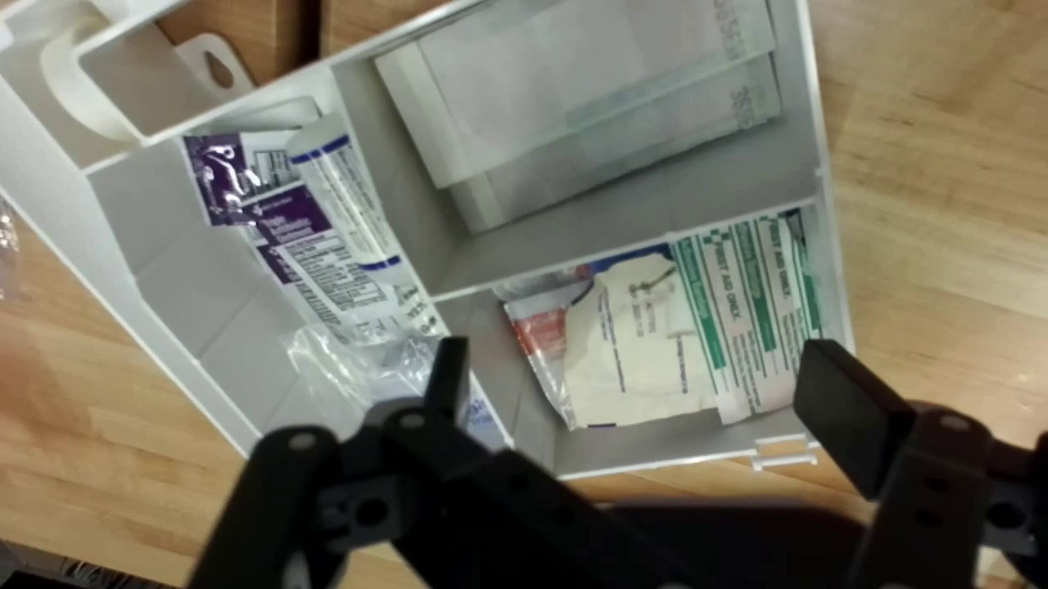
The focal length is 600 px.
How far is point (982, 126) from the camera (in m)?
0.171
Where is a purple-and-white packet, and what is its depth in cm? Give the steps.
Position in the image: (241, 166)
Edges: (239, 132), (244, 223)
Apparent size = √((244 - 239)² + (223 - 132)²) = 91 px
Actual size ≈ 3.1 cm
Distance from the camera = focal length × actual size / apparent size = 600 × 3.1 / 91 = 20.4 cm
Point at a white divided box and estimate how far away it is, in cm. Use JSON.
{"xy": [100, 191], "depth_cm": 18.8}
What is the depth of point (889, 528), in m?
0.079
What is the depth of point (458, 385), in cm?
13.2
